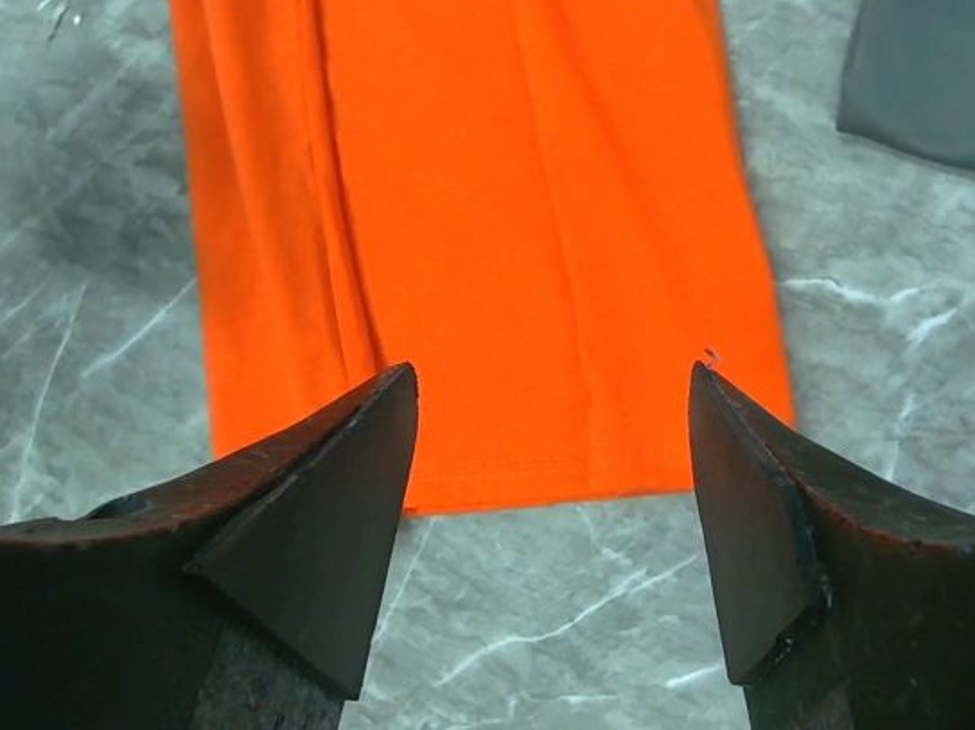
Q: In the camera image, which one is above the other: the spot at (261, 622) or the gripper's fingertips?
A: In the camera image, the gripper's fingertips are above the spot at (261, 622).
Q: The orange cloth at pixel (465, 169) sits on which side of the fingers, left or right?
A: Easy: left.
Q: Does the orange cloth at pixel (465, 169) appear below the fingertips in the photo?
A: No.
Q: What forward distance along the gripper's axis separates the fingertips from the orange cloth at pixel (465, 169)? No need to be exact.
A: 16 cm ahead.
